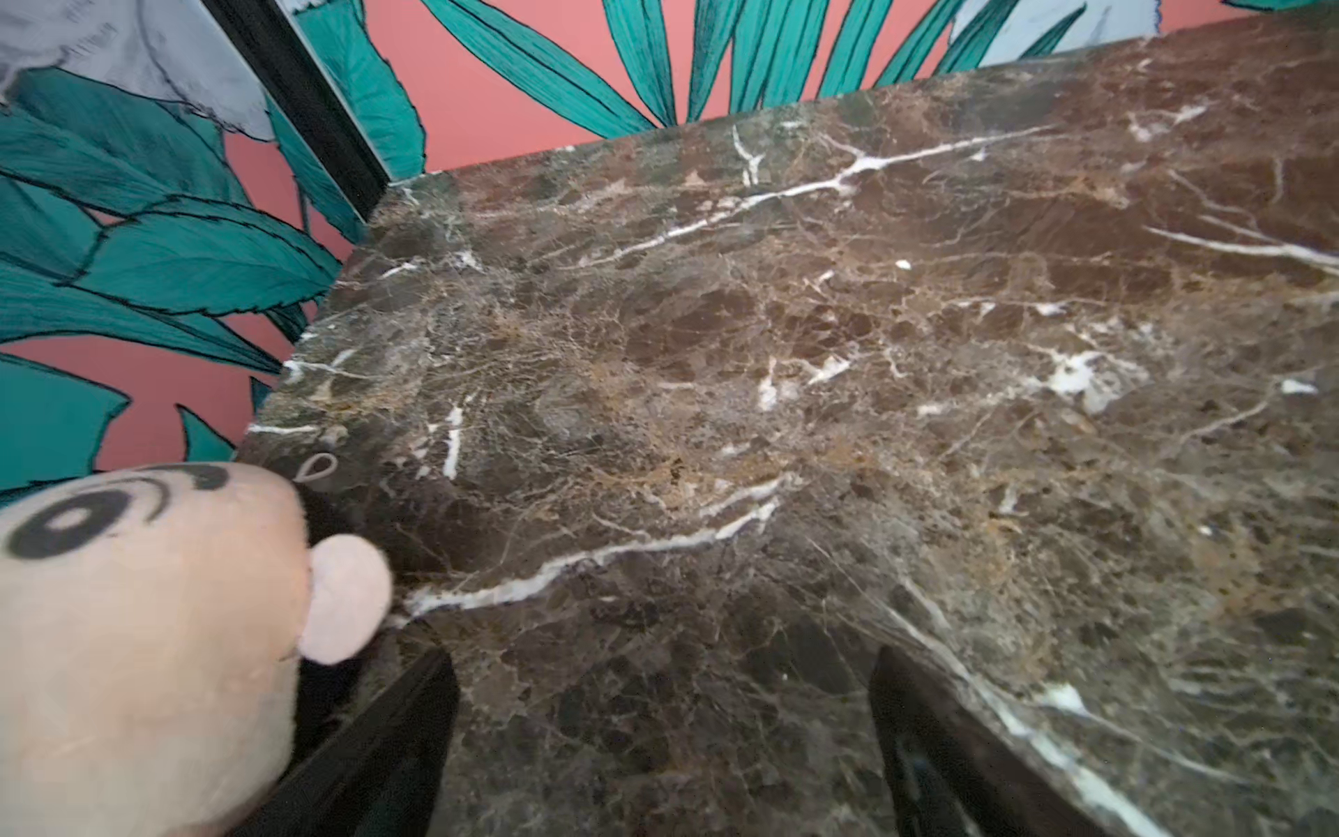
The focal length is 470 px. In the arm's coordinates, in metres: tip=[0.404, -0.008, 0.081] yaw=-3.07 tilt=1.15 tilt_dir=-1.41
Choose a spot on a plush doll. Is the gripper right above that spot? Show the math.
Plush doll: pixel (169, 597)
Where the gripper would land: (694, 720)
Gap right in the image ≈ -0.117 m
Gap up in the image ≈ 0.019 m
Image right, in the arm's axes = (cos(yaw), sin(yaw)) = (cos(-3.07), sin(-3.07)) = (-0.997, -0.072)
Image up, in the arm's axes = (-sin(yaw), cos(yaw)) = (0.072, -0.997)
Move = gap right * image right + gap up * image up = -0.117 * (-0.997, -0.072) + 0.019 * (0.072, -0.997) = (0.118, -0.011) m
Target = tip + move = (0.404, -0.008) + (0.118, -0.011) = (0.522, -0.019) m
Distance to move = sqrt(0.118^2 + (-0.011)^2) = 0.119 m
Lined up (within 0.02 m)? 0.119 >= 0.02, so no
